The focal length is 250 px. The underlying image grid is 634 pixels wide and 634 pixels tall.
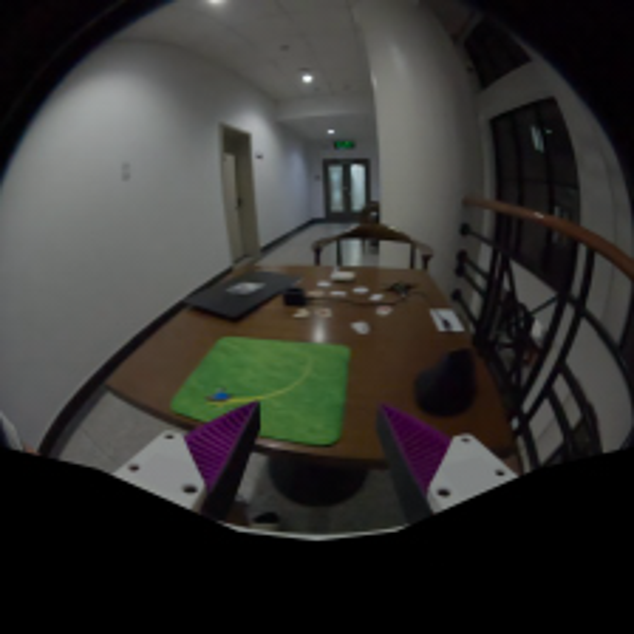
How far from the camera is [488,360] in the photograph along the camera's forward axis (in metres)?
1.12

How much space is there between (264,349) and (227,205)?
11.160 ft

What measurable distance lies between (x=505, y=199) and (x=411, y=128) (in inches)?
168.69

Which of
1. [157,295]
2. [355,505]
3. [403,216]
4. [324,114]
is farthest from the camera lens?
[324,114]

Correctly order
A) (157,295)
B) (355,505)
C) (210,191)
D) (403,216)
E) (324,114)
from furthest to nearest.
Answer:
(324,114) → (210,191) → (157,295) → (403,216) → (355,505)

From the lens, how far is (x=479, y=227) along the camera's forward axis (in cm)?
142.8

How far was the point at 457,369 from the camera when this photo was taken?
0.917 feet

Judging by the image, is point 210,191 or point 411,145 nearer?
point 411,145

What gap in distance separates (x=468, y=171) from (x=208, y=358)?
1764 millimetres

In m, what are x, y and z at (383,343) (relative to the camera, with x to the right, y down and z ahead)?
(0.124, 0.052, 0.455)

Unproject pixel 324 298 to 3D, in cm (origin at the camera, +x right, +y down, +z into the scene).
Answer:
(1.7, -4.6, 64.2)

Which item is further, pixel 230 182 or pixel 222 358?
pixel 230 182

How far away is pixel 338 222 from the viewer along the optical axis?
6.83 metres

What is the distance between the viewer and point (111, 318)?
1.43 m

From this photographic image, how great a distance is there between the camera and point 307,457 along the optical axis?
10.44 inches

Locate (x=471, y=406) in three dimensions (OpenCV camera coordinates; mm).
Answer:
(226, 132, 294)

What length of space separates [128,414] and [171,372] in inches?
50.01

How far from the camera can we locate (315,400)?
336 millimetres

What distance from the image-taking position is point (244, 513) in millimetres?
718

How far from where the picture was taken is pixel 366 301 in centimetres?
62.0

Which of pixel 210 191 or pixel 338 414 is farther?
pixel 210 191

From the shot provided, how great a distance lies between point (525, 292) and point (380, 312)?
3953mm

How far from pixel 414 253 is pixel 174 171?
7.371ft
